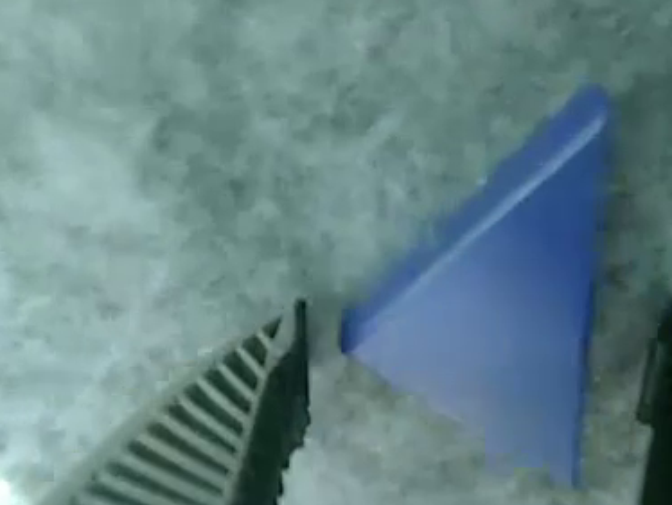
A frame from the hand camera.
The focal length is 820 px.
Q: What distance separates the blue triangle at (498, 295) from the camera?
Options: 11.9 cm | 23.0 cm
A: 11.9 cm
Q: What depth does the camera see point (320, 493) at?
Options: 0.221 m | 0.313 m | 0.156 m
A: 0.156 m
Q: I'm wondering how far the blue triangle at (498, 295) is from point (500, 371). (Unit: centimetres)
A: 1.4 cm.
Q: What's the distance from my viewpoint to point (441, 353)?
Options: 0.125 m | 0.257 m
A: 0.125 m
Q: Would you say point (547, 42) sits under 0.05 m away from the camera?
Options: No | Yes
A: No
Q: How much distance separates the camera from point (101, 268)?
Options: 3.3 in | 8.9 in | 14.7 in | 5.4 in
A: 5.4 in
